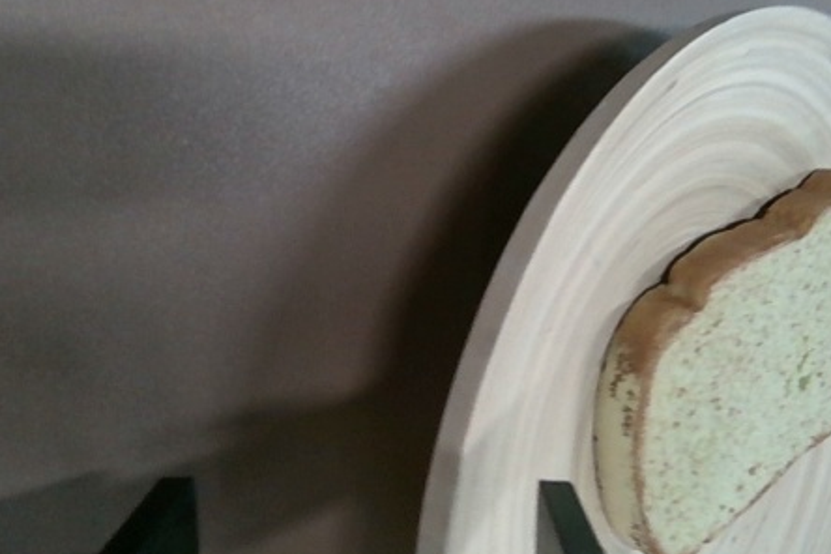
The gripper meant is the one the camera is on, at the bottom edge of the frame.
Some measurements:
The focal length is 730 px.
the bread at (732,367) horizontal side vs hand	Right.
TCP approach distance the bread at (732,367)	92 mm.
EE-frame vertical error the bread at (732,367)	Up by 17 mm.
